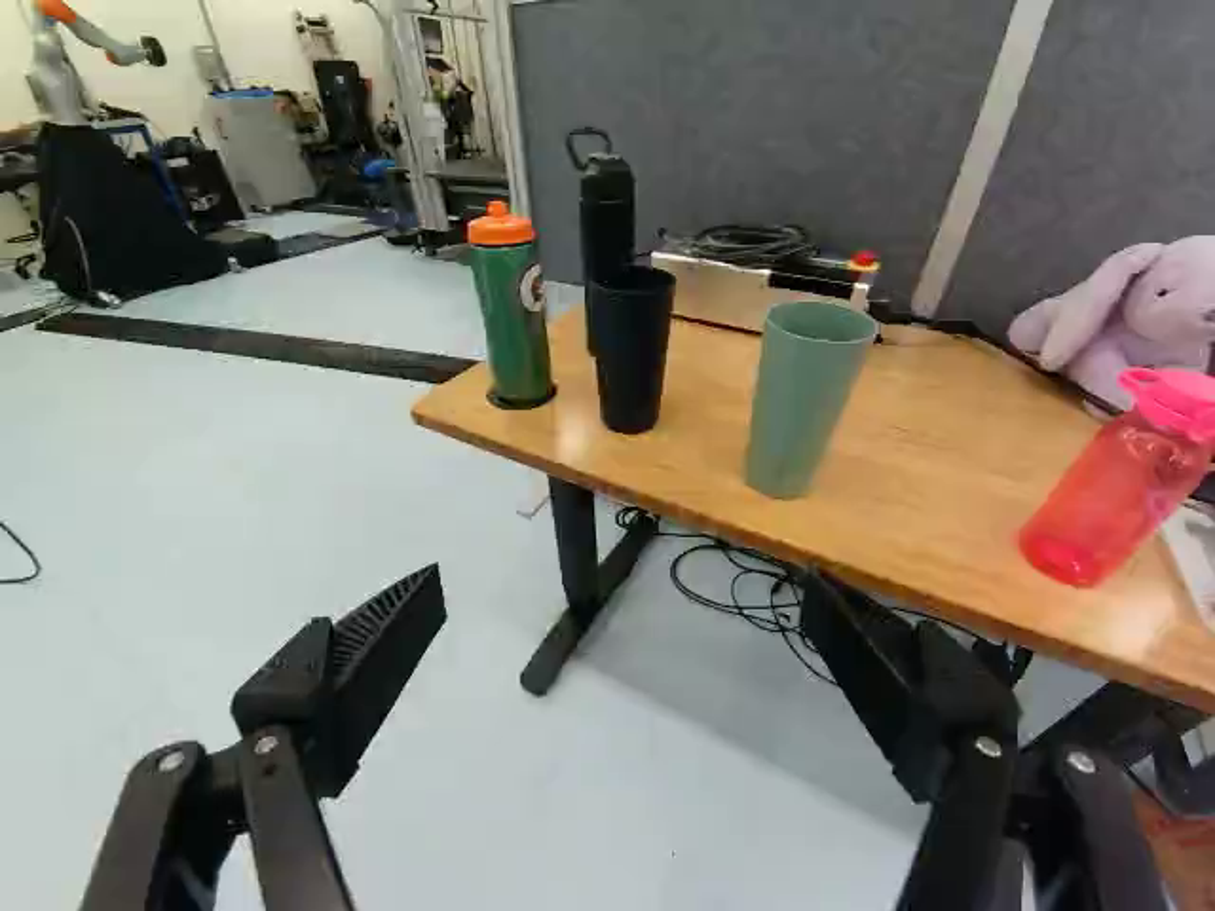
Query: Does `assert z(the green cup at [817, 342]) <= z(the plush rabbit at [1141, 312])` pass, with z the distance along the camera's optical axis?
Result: yes
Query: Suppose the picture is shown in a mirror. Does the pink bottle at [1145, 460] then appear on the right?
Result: no
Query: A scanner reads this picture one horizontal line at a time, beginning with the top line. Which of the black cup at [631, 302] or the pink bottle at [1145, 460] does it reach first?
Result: the black cup
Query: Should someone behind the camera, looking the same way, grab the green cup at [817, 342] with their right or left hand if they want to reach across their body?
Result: left
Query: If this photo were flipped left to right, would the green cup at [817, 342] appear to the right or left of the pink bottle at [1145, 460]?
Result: right
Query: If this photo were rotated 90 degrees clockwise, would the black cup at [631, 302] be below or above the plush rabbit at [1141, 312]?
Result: above
